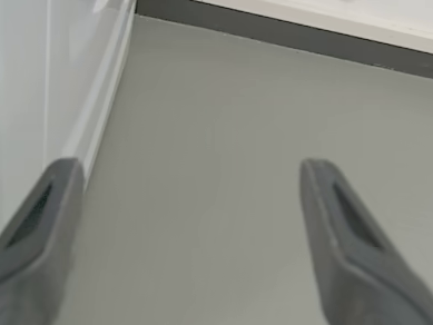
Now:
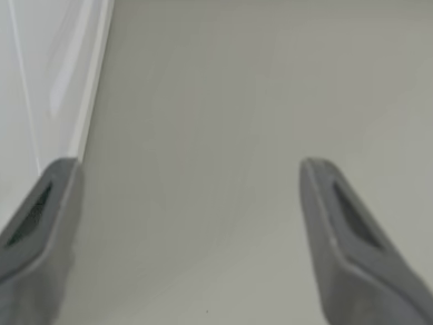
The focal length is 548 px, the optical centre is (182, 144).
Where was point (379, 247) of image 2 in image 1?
on the gripper
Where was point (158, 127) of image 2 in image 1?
[159, 185]
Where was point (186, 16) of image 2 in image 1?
[198, 75]
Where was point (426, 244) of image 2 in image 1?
out of view
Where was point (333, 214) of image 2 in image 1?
on the gripper
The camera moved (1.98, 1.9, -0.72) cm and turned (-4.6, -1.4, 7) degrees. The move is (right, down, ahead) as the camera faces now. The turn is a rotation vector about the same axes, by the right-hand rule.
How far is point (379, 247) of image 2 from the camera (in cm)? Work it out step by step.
In image 1: it moves with the camera, so can't triangulate
Depth by eye ≈ 8.7 cm
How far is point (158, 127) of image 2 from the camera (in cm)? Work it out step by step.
In image 1: (159, 185)
Lens distortion: small
Without the rotation = (159, 185) rotated by (4.6, 1.4, -7) degrees = (175, 143)
Shift in x = 175 - 158 = 17 px
Pixels from centre = 175 - 182 = -7 px
Depth = (focal length · move right - pixels from centre · move ahead) / shift = (548 · 1.98 - (-7) · (-0.72)) / 17 = (1085.04 - 5.04) / 17 = 1080 / 17 = 63.5 cm
